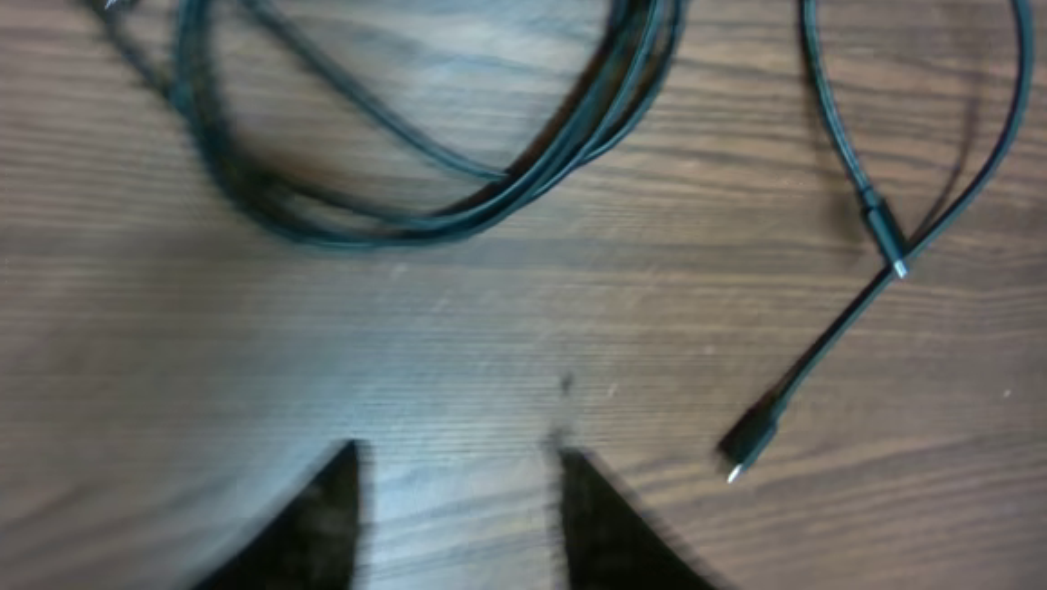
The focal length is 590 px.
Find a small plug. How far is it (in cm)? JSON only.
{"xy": [747, 438], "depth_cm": 25.0}
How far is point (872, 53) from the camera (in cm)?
21.4
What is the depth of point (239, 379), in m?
0.205
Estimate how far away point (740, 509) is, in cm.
26.1
